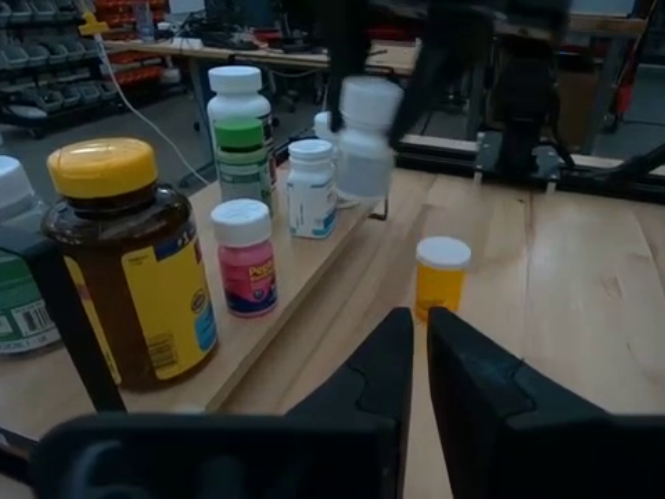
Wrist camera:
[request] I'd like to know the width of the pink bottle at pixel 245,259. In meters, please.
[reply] 0.036 meters
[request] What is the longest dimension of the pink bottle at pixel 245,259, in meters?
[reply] 0.084 meters
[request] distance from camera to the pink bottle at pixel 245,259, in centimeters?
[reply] 30.1 centimeters
